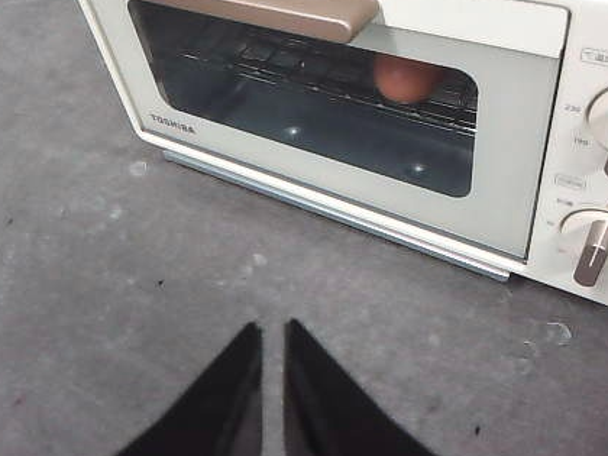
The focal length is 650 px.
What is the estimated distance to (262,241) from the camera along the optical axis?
45.1 centimetres

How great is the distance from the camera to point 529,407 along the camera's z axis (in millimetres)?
357

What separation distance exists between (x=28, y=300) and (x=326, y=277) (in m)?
0.204

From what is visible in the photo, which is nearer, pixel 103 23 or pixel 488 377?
pixel 488 377

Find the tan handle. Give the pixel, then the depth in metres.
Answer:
[251, 0], 0.297 metres

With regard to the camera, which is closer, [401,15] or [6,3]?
[401,15]

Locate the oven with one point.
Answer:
(403, 57)

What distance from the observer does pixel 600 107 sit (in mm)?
272

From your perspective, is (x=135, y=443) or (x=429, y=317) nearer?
(x=135, y=443)

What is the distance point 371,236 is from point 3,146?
334mm

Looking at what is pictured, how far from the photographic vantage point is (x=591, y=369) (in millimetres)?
366

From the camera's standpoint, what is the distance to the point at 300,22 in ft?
0.940

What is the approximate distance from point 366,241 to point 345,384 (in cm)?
34.6

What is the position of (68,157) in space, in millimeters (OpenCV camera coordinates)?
(-196, -59, 534)

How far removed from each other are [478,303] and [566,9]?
0.197 meters

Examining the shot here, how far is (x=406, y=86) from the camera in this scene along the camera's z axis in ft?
1.091

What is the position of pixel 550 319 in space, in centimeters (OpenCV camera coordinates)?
(14.1, 5.2, 38.8)

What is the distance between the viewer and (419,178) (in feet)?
1.218

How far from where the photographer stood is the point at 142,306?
42.7 cm
